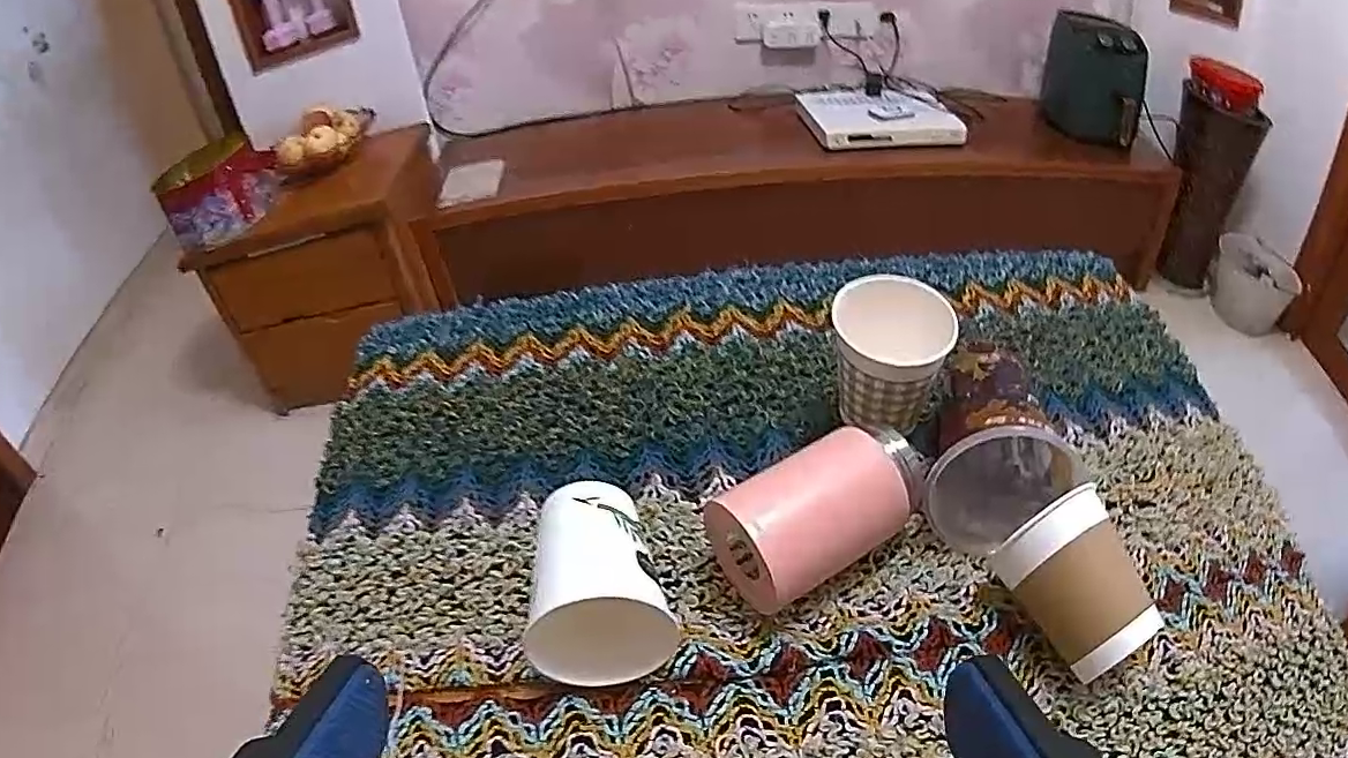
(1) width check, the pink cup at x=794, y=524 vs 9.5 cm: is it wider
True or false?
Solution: False.
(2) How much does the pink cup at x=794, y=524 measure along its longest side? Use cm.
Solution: Approx. 11.4 cm.
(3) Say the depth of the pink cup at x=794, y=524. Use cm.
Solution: Approx. 32.6 cm.
